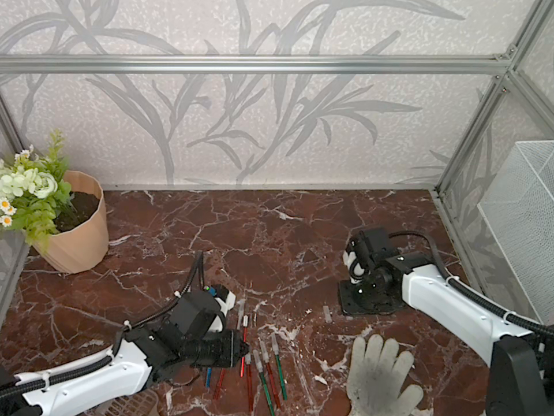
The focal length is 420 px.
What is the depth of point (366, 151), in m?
1.187
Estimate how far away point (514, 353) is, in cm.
45.2
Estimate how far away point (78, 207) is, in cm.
102.6
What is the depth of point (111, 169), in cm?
122.3
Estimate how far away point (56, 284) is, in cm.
103.7
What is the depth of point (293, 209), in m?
1.188
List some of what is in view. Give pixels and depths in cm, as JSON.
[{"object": "artificial white flower plant", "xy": [28, 192], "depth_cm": 80.4}, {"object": "terracotta flower pot", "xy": [80, 242], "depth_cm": 91.8}]
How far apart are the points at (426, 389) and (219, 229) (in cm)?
60.3
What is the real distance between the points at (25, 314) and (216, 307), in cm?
54.3
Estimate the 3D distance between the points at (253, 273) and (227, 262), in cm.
7.1
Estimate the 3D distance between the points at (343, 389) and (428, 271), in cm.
36.6
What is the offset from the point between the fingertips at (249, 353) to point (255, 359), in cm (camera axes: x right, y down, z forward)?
1.9, 3.5, 7.9
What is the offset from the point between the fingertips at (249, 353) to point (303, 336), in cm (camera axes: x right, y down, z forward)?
12.7, -0.2, 12.1
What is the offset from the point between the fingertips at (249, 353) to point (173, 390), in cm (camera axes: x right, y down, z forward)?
-15.2, 8.7, 4.2
